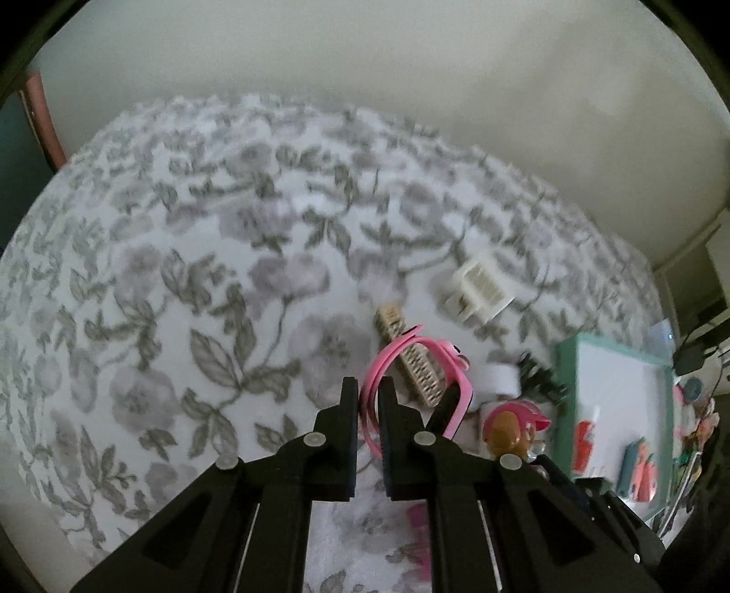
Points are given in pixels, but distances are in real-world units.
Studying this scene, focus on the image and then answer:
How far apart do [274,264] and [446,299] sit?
14.9 cm

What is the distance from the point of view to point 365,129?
0.328 meters

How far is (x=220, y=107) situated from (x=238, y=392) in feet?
1.484

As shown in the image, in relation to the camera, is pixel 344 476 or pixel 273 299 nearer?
pixel 344 476

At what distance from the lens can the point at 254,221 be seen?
0.237 meters

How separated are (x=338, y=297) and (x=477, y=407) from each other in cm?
13.9

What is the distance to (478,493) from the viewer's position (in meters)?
0.063

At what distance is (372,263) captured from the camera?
23.9cm

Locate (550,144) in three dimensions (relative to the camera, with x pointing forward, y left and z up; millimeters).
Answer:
(332, -318, 288)

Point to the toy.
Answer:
(507,424)

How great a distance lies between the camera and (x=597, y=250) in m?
0.318

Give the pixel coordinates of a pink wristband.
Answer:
[429, 343]

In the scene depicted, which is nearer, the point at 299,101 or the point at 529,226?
the point at 529,226

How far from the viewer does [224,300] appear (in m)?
0.206

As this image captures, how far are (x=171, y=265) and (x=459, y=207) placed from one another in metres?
0.302

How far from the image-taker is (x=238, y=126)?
30.6 centimetres

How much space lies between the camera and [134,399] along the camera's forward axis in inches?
6.28

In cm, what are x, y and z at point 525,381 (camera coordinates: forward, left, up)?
(17.7, -11.8, -4.9)

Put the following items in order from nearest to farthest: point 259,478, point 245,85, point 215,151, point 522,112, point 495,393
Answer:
point 259,478 < point 495,393 < point 215,151 < point 522,112 < point 245,85
